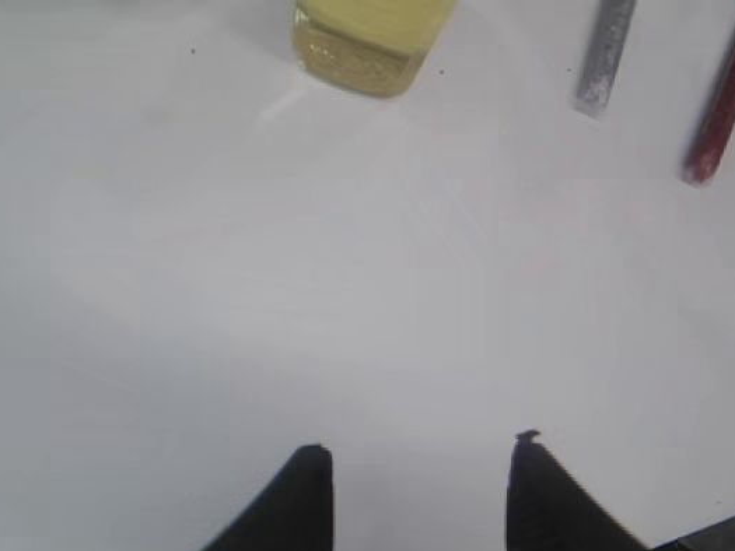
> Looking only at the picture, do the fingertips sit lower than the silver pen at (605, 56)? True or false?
true
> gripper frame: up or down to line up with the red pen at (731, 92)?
up
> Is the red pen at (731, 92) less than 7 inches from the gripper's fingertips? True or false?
false
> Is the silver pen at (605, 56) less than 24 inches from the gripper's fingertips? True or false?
true
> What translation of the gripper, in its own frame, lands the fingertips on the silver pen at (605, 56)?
right by 3.7 inches / up by 2.7 inches / forward by 10.5 inches
